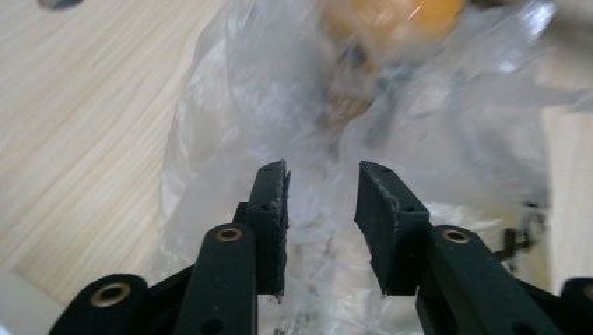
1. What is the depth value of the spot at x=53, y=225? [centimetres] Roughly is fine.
about 21 cm
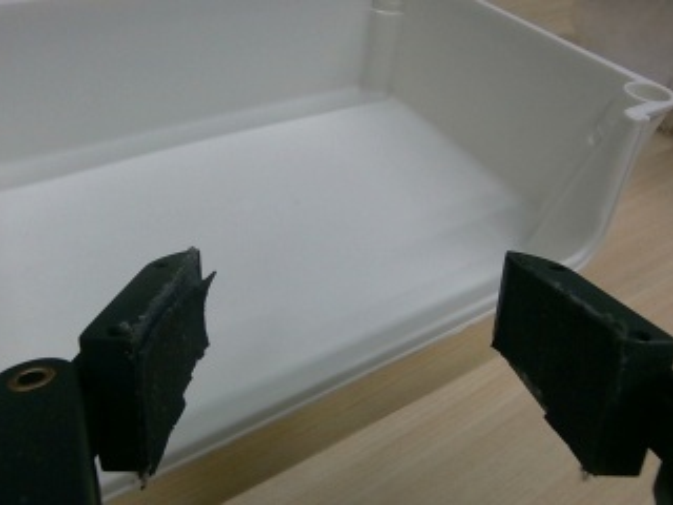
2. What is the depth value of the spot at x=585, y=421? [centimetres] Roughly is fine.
about 8 cm
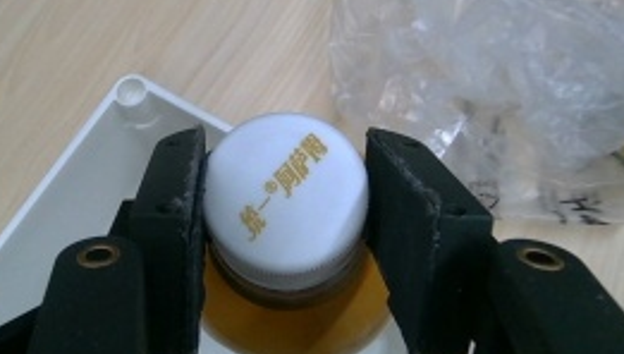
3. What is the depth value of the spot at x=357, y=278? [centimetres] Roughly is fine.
about 10 cm
